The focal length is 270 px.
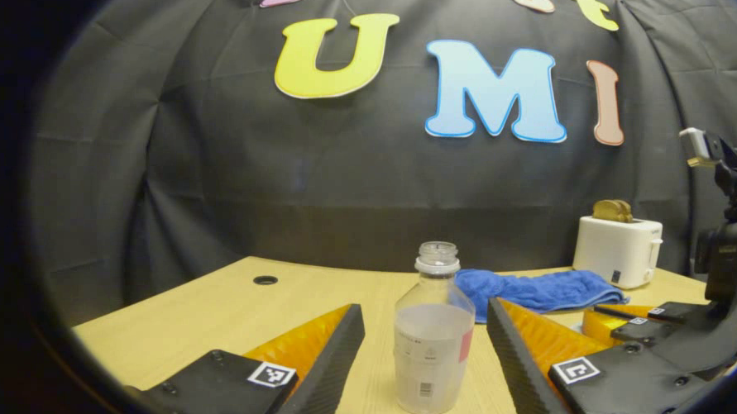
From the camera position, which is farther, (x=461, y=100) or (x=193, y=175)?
(x=193, y=175)

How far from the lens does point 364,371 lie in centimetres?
27.0

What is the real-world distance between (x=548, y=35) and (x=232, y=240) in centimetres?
120.9

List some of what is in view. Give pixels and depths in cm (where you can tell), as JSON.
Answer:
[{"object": "table", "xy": [215, 310], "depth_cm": 38.9}, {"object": "water bottle", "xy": [432, 343]}]

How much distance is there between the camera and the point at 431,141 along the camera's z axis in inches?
23.56

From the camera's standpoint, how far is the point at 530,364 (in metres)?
0.068

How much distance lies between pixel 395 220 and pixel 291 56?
615 millimetres

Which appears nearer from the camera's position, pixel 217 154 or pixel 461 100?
pixel 461 100

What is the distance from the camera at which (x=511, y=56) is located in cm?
54.2

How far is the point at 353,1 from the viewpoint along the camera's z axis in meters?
0.606

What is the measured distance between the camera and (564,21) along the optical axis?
48.7 cm

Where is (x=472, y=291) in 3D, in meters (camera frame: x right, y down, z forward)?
(0.176, 0.172, 0.417)

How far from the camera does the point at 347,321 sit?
0.421ft

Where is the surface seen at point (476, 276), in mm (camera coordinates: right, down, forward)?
(196, 151, 448)

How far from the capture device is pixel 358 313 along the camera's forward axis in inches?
5.60

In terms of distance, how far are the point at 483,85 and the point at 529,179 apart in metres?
0.304

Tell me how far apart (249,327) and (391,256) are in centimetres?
38.6

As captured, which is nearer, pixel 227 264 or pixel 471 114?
pixel 471 114
